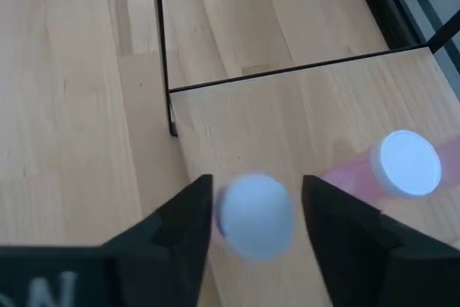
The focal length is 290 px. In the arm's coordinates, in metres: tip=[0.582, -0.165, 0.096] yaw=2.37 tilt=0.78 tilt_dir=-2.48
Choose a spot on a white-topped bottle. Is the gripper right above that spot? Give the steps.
White-topped bottle: pixel (253, 215)
Going straight down, the gripper lands at: (257, 190)
Offset right in the image ≈ -0.002 m
Offset up in the image ≈ -0.010 m
Image right, in the arm's axes = (cos(yaw), sin(yaw)) = (cos(2.37), sin(2.37)) = (-0.717, 0.697)
Image up, in the arm's axes = (-sin(yaw), cos(yaw)) = (-0.697, -0.717)
Move = offset right × image right + offset up × image up = -0.002 × (-0.717, 0.697) + (-0.010) × (-0.697, -0.717) = (0.008, 0.006) m
Goal = tip + move = (0.582, -0.165) + (0.008, 0.006) = (0.590, -0.159) m
Distance to move = √(0.008² + 0.006²) = 0.010 m
Lined up (within 0.02 m)? 0.010 < 0.02, so yes
